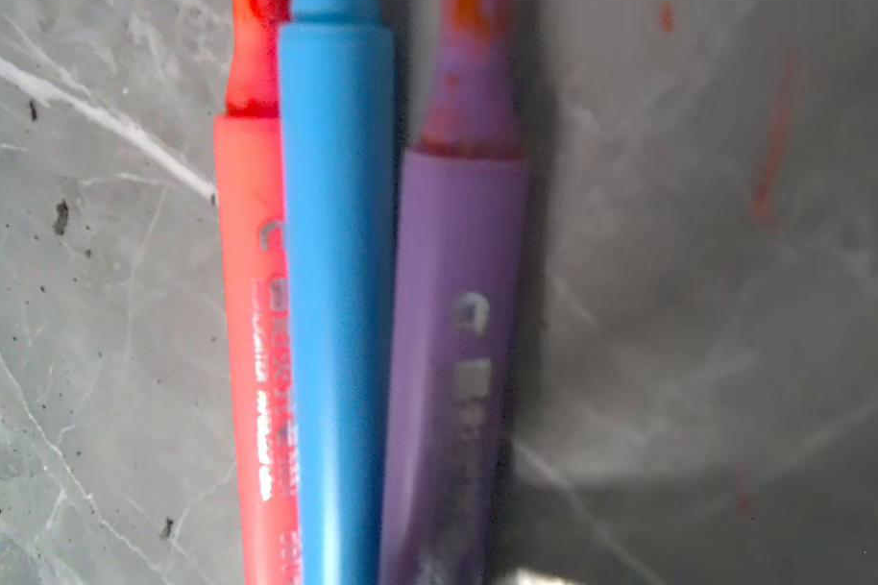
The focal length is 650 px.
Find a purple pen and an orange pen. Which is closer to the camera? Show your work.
Purple pen: pixel (465, 165), depth ~ 7.1 cm
Orange pen: pixel (247, 133), depth ~ 9.2 cm
Comparison: 7.1 < 9.2
Closer: purple pen
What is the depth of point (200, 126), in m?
0.120
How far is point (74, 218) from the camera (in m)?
0.158
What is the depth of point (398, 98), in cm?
9.2
